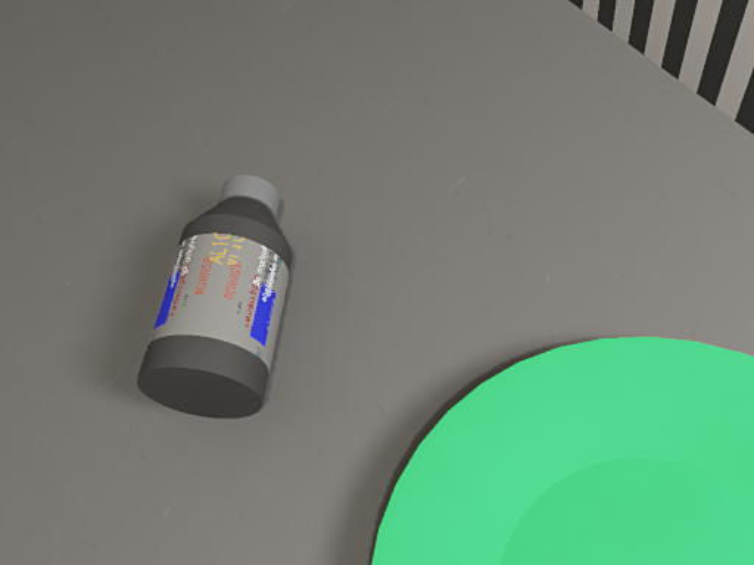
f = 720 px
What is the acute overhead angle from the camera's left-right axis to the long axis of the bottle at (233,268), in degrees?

84

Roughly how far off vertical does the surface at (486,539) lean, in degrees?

69

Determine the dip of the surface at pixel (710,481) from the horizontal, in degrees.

1

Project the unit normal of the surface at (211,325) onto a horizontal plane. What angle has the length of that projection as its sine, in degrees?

21

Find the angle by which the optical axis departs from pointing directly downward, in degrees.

34

